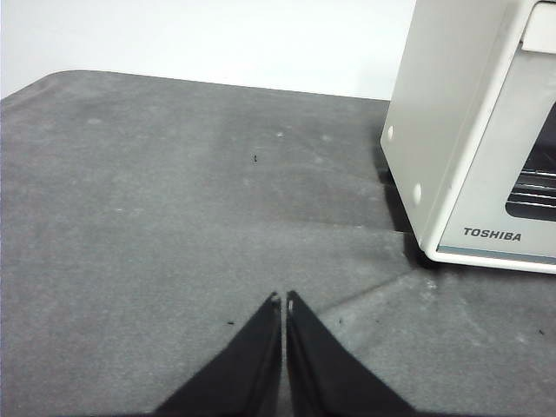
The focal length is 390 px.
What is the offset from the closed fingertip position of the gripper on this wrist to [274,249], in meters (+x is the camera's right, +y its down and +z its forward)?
(-0.010, 0.004, 0.201)

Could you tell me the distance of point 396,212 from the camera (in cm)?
39.1

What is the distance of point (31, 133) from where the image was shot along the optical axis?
18.13 inches

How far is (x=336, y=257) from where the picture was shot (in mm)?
323

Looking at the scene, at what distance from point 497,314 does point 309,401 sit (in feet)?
0.855

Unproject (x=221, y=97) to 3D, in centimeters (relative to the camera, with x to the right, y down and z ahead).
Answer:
(-10.1, -17.8, 63.1)

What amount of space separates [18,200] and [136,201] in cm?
9.9

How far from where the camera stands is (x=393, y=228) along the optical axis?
369 mm

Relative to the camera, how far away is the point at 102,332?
243mm

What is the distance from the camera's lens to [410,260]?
32.9 cm

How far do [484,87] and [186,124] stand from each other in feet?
1.275

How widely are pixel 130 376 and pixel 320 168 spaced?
0.301m

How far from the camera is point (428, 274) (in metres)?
0.315

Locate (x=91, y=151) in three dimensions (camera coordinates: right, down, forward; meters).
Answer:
(-0.212, -0.063, 0.437)

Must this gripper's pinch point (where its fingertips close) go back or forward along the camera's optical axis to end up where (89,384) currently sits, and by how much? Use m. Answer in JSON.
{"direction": "forward", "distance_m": 0.091}

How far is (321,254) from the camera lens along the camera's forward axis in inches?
12.81

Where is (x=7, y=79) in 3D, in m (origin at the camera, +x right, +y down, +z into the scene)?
(-0.489, -0.229, 0.696)

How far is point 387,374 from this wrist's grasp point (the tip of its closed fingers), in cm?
14.6

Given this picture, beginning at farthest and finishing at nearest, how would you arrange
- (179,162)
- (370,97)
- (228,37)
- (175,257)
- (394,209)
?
(370,97) > (228,37) > (179,162) > (394,209) > (175,257)

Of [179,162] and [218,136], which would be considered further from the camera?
[218,136]

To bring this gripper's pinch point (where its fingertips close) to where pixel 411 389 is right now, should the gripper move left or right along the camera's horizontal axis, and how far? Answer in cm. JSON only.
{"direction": "right", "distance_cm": 7.3}

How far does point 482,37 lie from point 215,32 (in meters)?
0.505

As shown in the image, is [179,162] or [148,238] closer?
[148,238]

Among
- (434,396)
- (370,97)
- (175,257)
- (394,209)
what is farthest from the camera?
(370,97)

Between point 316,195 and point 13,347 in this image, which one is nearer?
point 13,347

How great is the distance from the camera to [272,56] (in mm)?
661

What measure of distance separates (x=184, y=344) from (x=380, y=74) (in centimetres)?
57.8
